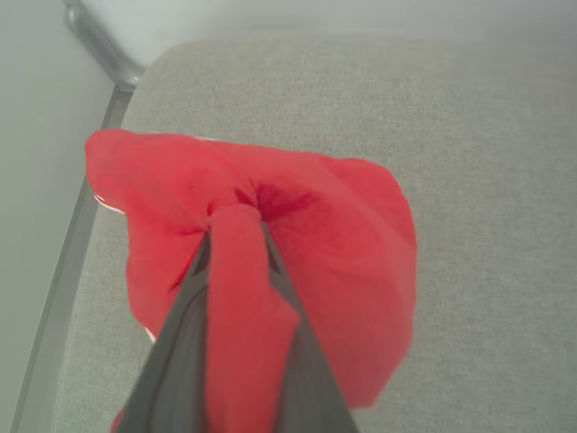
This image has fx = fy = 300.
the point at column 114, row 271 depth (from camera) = 218 millimeters.
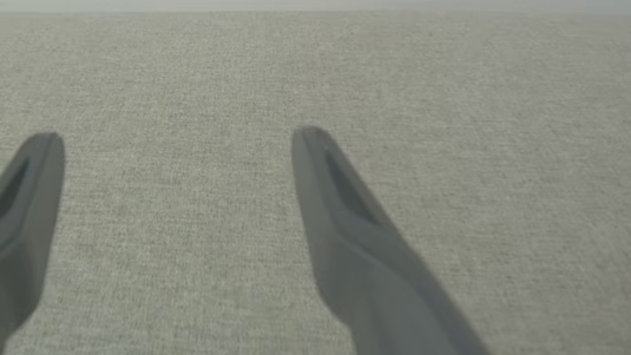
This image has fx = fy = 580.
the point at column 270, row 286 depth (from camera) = 207 millimeters.
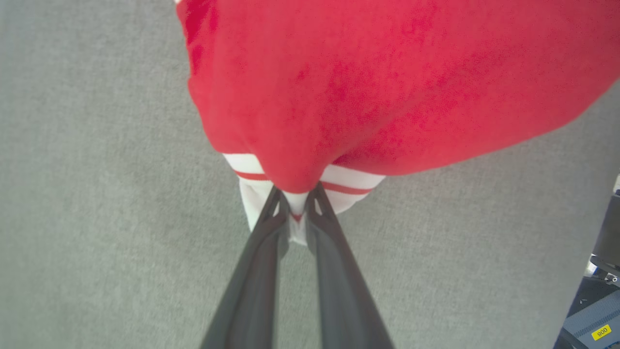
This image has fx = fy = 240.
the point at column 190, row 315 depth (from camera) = 159 millimeters.
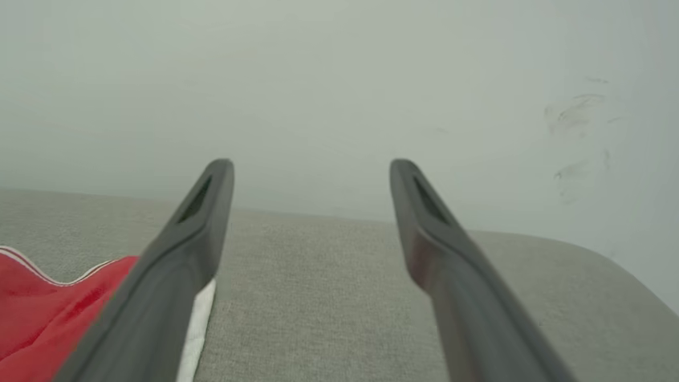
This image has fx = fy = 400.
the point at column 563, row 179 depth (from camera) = 657 millimeters.
